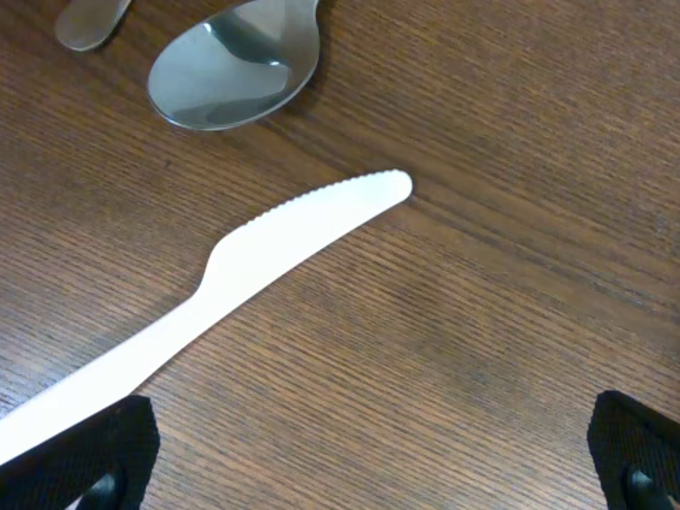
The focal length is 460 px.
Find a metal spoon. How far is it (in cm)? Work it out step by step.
Position in the image: (231, 70)
Endpoints: (150, 97), (318, 37)
Span in the image = √((318 - 150)² + (97 - 37)²) = 178 px
Actual span ≈ 6.0 cm
Distance from the camera = focal length · actual span / span in the image = 460 · 6.0 / 178 = 15.5 cm
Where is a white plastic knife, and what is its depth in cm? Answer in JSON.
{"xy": [276, 241], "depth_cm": 16.0}
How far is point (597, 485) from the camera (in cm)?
15.7
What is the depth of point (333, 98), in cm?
16.6
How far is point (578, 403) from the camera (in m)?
0.158
